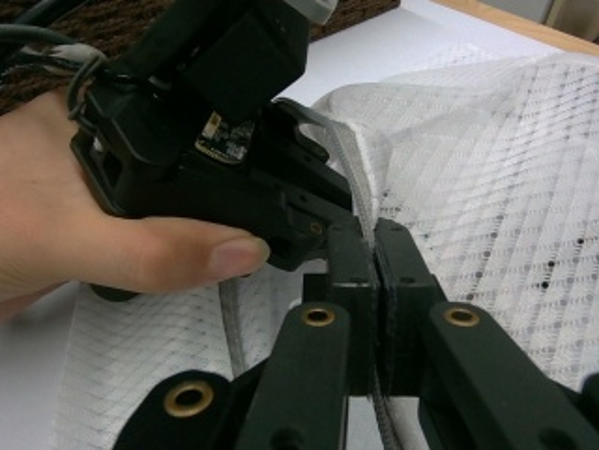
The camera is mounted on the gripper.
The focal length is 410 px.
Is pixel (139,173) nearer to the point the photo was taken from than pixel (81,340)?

Yes

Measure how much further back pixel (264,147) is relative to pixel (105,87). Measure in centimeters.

3.3 centimetres

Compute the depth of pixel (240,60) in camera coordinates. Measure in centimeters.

10.9 centimetres

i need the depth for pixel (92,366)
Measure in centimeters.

18.0 centimetres

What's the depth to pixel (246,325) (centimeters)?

18.6 centimetres

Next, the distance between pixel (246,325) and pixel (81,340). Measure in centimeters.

7.3 centimetres

